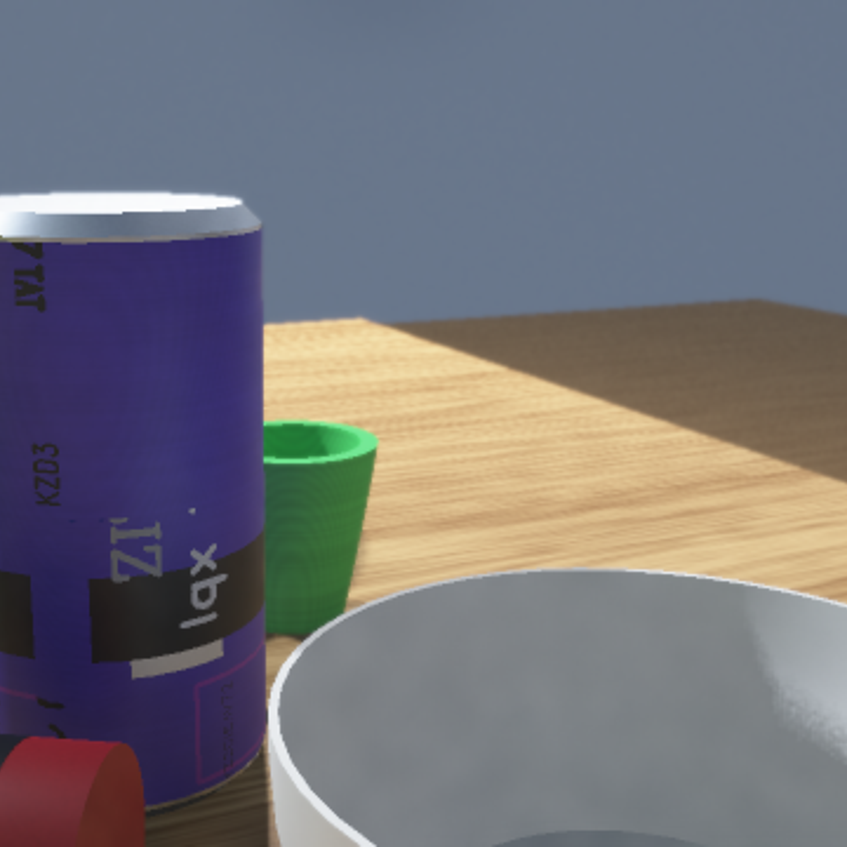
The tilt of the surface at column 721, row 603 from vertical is 1°.
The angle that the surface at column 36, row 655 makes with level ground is 90°.
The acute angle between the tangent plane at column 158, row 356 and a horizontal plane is 90°.
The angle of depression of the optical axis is 14°.
